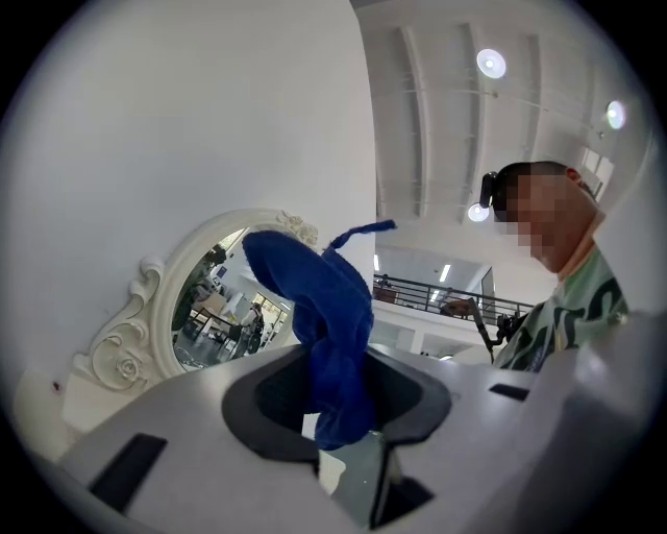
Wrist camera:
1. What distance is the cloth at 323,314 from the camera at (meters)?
Looks like 0.096 meters.
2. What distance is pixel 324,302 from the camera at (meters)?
Looks like 0.095 meters.
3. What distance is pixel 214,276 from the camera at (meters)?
Looks like 0.371 meters.
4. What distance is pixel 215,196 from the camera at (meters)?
Looks like 0.319 meters.
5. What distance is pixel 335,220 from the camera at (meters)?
Looks like 0.867 meters.
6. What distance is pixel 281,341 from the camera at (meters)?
Looks like 0.602 meters.
